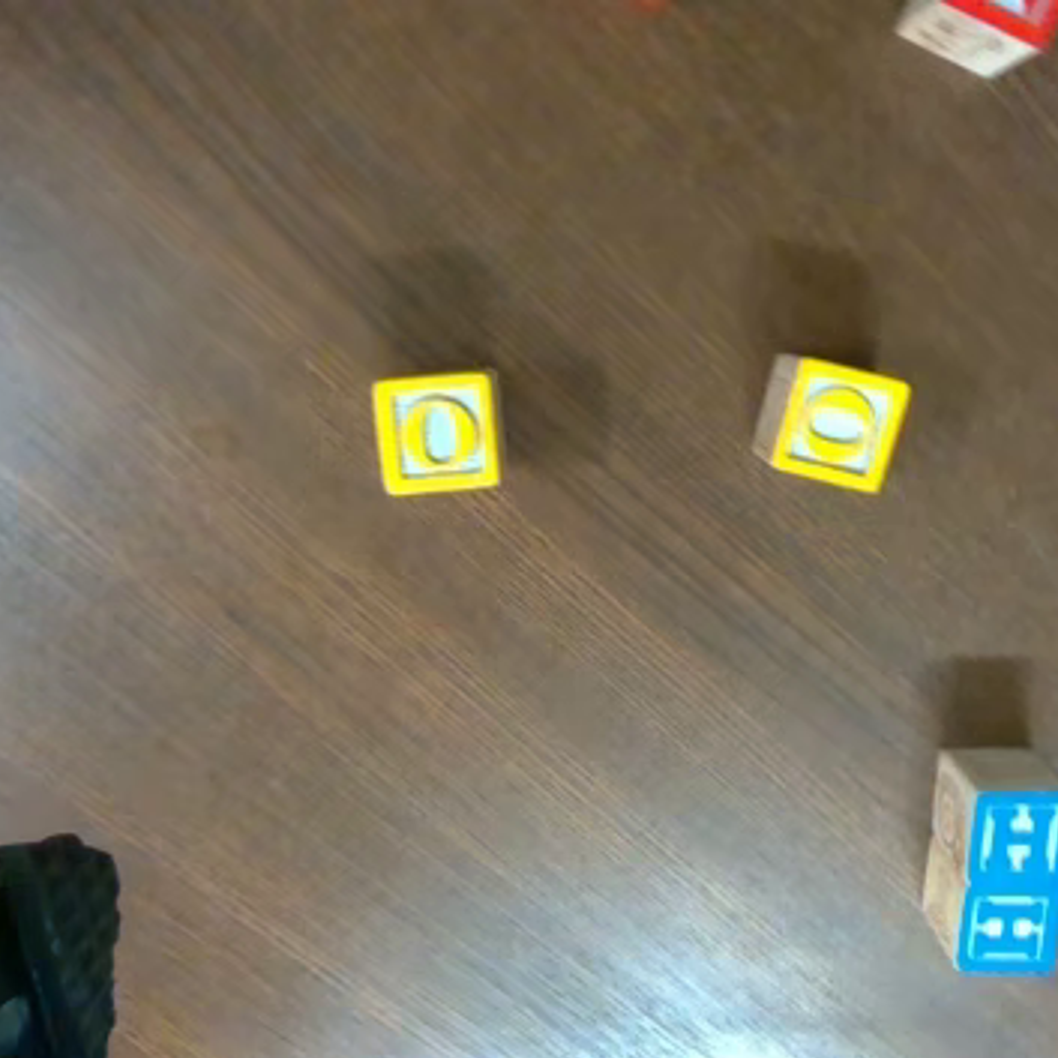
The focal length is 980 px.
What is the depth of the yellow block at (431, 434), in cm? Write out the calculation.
True span: about 3.1 cm
Endpoints: (380, 439), (499, 428)
Span in pixels = sqrt((499 - 380)^2 + (439 - 428)^2) = 120 px
Distance = focal length * true span / span in pixels = 980 * 3.1 / 120 = 25.3 cm
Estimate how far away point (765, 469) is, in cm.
29.1
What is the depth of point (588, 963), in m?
0.327
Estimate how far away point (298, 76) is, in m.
0.266
